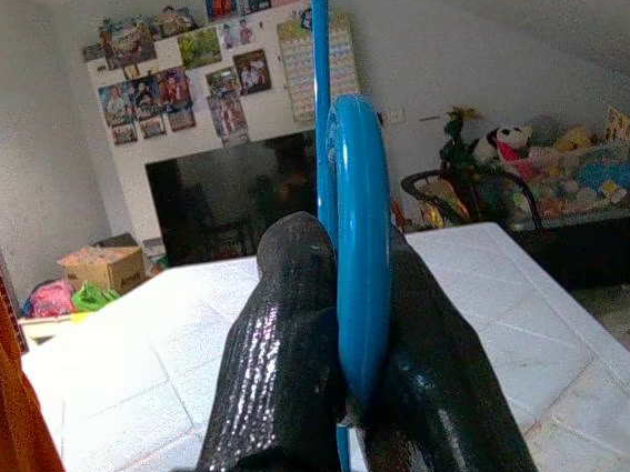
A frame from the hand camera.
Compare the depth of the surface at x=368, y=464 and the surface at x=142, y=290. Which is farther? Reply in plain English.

It would be the surface at x=142, y=290.

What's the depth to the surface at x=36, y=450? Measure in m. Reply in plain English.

Roughly 0.263 metres from the viewpoint.

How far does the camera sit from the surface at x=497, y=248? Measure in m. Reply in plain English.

About 0.779 metres.

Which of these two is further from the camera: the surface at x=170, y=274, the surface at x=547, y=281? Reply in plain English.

That's the surface at x=170, y=274.

